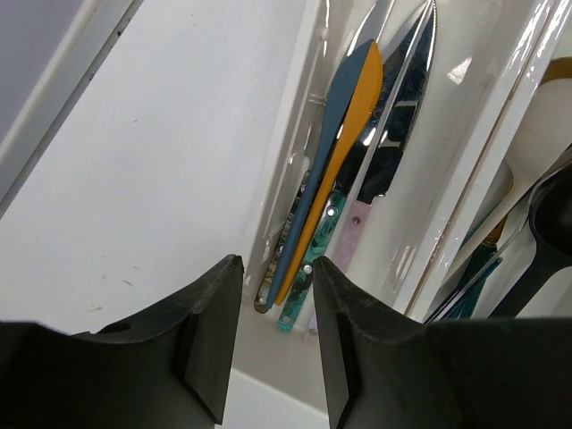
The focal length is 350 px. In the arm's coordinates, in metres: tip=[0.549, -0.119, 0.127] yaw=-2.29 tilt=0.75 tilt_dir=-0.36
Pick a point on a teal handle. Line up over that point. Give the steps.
Teal handle: at (336, 201)
Going straight down, the gripper lands at: (322, 218)
Error right in the image ≈ 0.009 m
Error up in the image ≈ 0.011 m
Image right, in the arm's axes = (cos(yaw), sin(yaw)) = (cos(-2.29), sin(-2.29)) = (-0.659, -0.752)
Image up, in the arm's axes = (-sin(yaw), cos(yaw)) = (0.752, -0.659)
Move = error right × image right + error up × image up = 0.009 × (-0.659, -0.752) + 0.011 × (0.752, -0.659) = (0.002, -0.014) m
New position = tip + move = (0.549, -0.119) + (0.002, -0.014) = (0.551, -0.133) m
Length of the move = √(0.002² + (-0.014)²) = 0.014 m
Already lined up (within 0.02 m)? 0.014 < 0.02, so yes
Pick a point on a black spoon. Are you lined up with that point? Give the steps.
Black spoon: at (550, 212)
Going straight down, the gripper lands at: (322, 218)
Error right in the image ≈ 0.125 m
Error up in the image ≈ 0.012 m
Image right, in the arm's axes = (cos(yaw), sin(yaw)) = (cos(-2.29), sin(-2.29)) = (-0.659, -0.752)
Image up, in the arm's axes = (-sin(yaw), cos(yaw)) = (0.752, -0.659)
Move = error right × image right + error up × image up = 0.125 × (-0.659, -0.752) + 0.012 × (0.752, -0.659) = (-0.073, -0.102) m
New position = tip + move = (0.549, -0.119) + (-0.073, -0.102) = (0.476, -0.221) m
Length of the move = √((-0.073)² + (-0.102)²) = 0.125 m
Lined up (within 0.02 m)? 0.125 ≥ 0.02, so no
